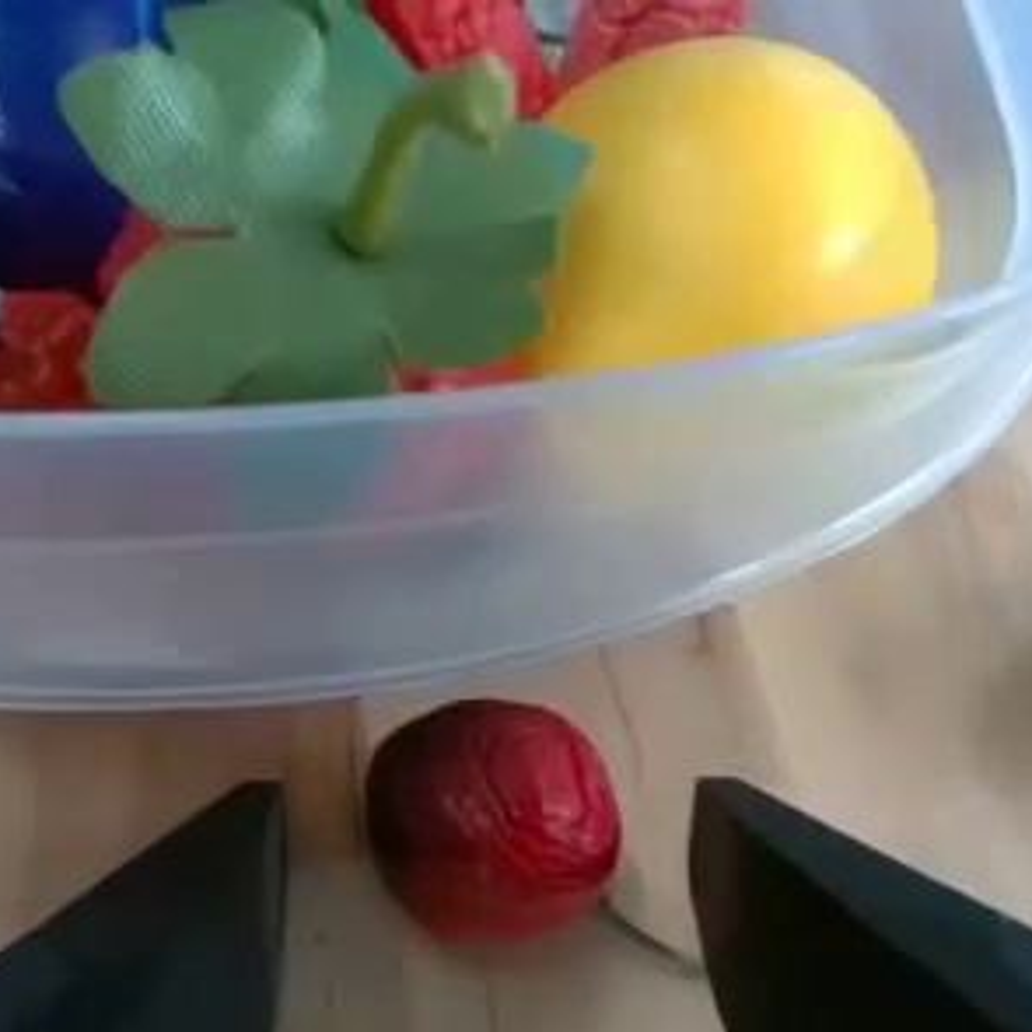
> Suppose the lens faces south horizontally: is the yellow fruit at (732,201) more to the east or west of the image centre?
West.
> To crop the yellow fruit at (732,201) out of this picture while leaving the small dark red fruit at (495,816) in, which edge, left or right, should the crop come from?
Right.
